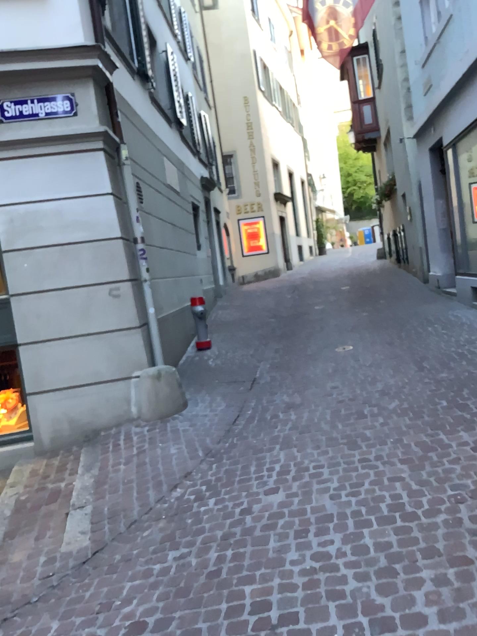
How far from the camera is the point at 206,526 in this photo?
9.78ft

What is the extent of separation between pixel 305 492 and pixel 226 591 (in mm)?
889

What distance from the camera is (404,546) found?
236 cm

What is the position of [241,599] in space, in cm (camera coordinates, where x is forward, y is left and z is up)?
(226, -2, -121)

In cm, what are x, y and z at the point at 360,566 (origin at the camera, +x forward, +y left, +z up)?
(229, -53, -109)

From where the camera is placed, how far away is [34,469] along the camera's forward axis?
4.58 m

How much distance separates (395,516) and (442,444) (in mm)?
841

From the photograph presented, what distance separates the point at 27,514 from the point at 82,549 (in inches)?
34.2

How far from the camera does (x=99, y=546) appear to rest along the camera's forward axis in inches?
122

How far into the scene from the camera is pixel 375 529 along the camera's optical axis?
2549 mm

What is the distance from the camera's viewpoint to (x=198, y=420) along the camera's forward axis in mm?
4805

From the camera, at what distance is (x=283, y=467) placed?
3.50 meters

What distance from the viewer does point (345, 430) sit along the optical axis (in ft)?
12.7

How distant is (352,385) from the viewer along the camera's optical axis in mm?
4840

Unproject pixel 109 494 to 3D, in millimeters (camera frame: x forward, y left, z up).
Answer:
(3699, 885, -1267)
